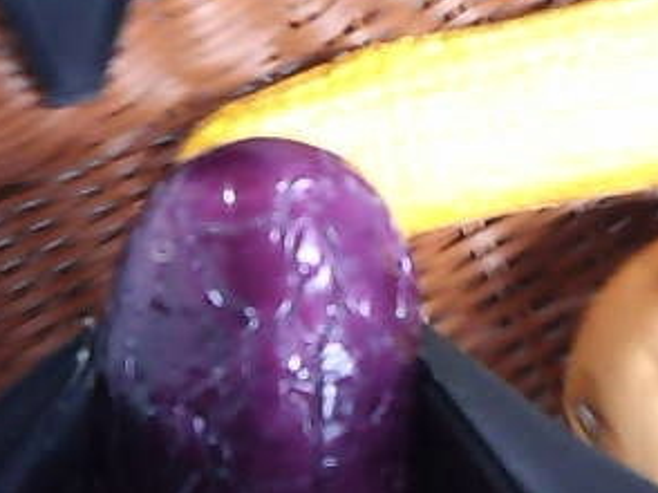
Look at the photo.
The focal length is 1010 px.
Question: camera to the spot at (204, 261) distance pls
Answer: Around 10 centimeters.

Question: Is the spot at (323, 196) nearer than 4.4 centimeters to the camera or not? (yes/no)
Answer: no

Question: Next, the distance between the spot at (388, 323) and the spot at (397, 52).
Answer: approx 14 centimeters

